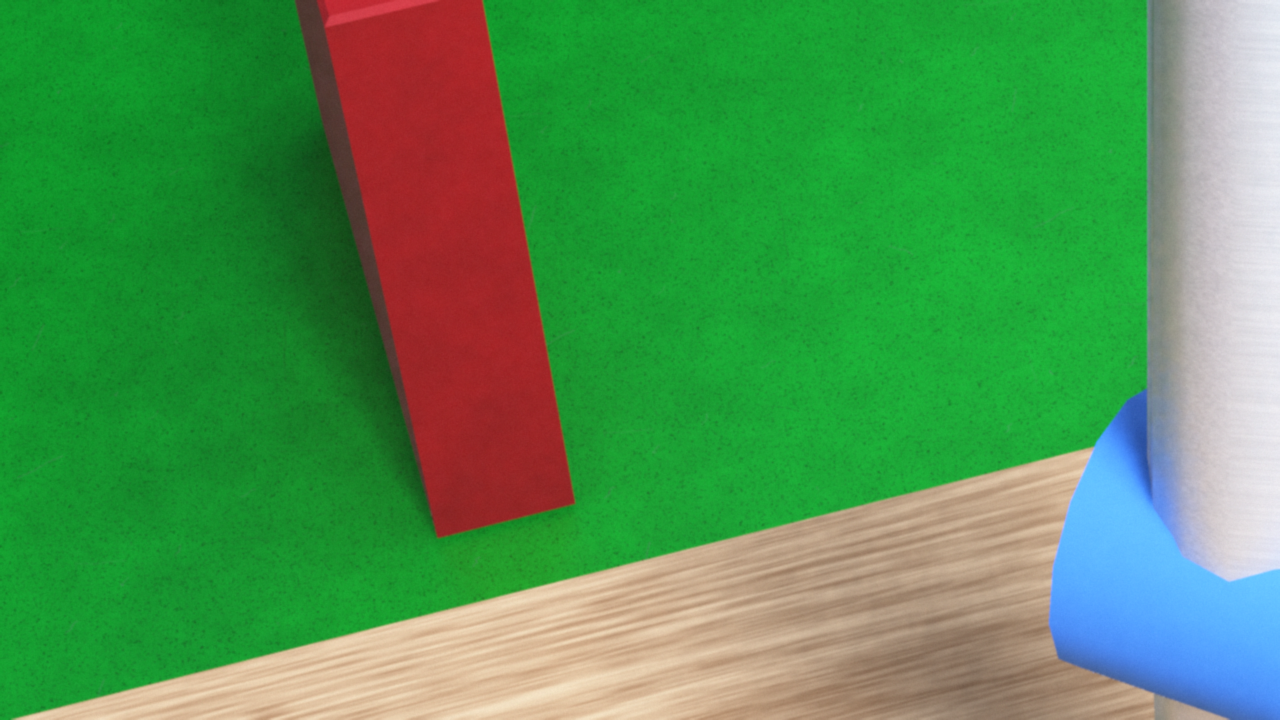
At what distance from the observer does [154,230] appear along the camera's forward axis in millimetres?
2623

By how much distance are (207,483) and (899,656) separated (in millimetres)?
1476

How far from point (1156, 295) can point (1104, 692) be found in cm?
30.2

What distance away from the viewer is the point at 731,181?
2.59 meters

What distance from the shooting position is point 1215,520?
70.5 centimetres

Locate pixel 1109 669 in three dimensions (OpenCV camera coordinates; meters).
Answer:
(0.093, 0.062, 0.739)

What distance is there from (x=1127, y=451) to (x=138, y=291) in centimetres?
190.1

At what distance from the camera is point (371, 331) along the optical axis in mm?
2515

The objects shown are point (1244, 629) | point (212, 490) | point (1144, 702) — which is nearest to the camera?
point (1244, 629)

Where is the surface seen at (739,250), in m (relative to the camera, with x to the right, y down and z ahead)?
(0.068, -0.075, 2.531)

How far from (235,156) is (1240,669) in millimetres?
2011

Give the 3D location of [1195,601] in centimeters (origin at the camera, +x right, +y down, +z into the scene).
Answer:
(10.7, 4.6, 71.6)

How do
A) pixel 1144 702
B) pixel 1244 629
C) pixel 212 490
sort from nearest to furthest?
1. pixel 1244 629
2. pixel 1144 702
3. pixel 212 490

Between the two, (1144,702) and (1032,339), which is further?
(1032,339)

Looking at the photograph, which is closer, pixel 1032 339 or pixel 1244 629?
pixel 1244 629

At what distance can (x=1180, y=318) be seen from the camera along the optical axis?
2.236 ft

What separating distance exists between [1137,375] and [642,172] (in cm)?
40.8

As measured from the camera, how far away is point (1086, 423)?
2.37m

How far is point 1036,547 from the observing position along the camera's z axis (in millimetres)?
1013

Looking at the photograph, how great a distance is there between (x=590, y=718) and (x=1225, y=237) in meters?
0.36

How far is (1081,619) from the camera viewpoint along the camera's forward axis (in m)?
0.73

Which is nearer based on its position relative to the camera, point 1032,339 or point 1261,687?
point 1261,687

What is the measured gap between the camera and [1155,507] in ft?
2.36
